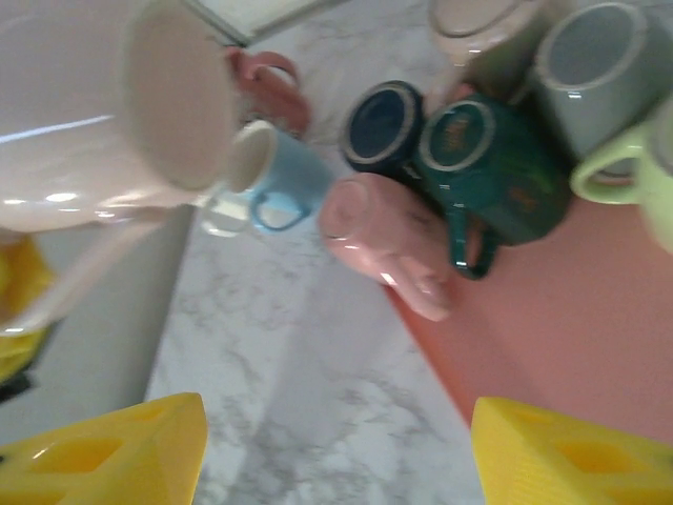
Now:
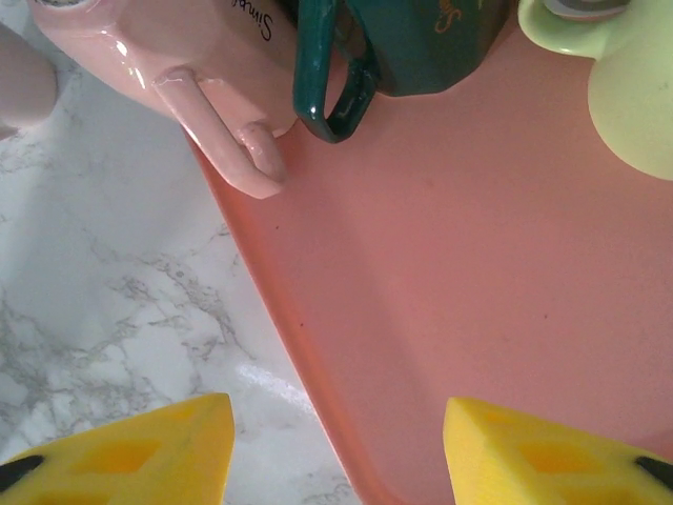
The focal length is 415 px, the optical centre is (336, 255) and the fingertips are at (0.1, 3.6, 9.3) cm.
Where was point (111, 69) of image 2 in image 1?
[354, 261]
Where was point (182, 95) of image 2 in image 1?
[389, 267]
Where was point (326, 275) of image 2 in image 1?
[487, 368]
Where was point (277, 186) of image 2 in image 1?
[446, 311]
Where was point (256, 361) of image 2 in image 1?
[444, 443]
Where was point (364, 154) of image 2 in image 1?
[499, 284]
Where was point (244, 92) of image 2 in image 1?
[421, 260]
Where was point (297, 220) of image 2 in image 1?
[461, 333]
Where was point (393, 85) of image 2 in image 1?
[510, 241]
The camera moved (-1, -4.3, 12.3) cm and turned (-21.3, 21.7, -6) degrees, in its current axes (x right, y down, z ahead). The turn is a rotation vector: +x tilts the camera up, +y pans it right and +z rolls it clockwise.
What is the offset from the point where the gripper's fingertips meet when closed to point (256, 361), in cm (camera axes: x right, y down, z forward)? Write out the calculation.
In image 1: (444, 443)
Lens distortion: small
Without the rotation = (444, 443) rotated by (21.3, -21.7, 6) degrees = (270, 275)
Shift in y = 275 − 361 = -86 px
Pixels from centre = 275 − 255 = 20 px
Depth = (focal length × move down − pixels from centre × move ahead) ÷ shift = (415 × (-4.3) − 20 × 12.3) ÷ (-86) = (-1784.5 − 246) ÷ (-86) = -2030.5 ÷ (-86) = 23.6 cm
Right of the camera = (x − centre x) × depth ÷ focal length = (256 − 336) × 23.6 ÷ 415 = -4.5 cm
Down from the camera = (y − centre y) × depth ÷ focal length = (361 − 255) × 23.6 ÷ 415 = 6.0 cm
Offset = (right, down, depth) − fingertips = (-4.5, 6.0, 23.6) − (0.1, 3.6, 9.3) = (-4.6, 2.4, 14.3) cm
Between the fingers? no
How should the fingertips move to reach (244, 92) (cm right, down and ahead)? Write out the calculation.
In image 1: (421, 260)
Lens distortion: small
Without the rotation = (421, 260) rotated by (21.3, -21.7, 6) degrees = (268, 99)
Shift in x = 268 − 244 = 24 px
Pixels from centre = 268 − 336 = -68 px
Depth = (focal length × move right − pixels from centre × move ahead) ÷ shift = (415 × (-1) − (-68) × 12.3) ÷ 24 = (-415 − (-836.4)) ÷ 24 = 421.4 ÷ 24 = 17.6 cm
Right of the camera = (x − centre x) × depth ÷ focal length = (244 − 336) × 17.6 ÷ 415 = -3.9 cm
Down from the camera = (y − centre y) × depth ÷ focal length = (92 − 255) × 17.6 ÷ 415 = -6.9 cm
Offset = (right, down, depth) − fingertips = (-3.9, -6.9, 17.6) − (0.1, 3.6, 9.3) = (-4.0, -10.5, 8.3) cm
Between the fingers? no
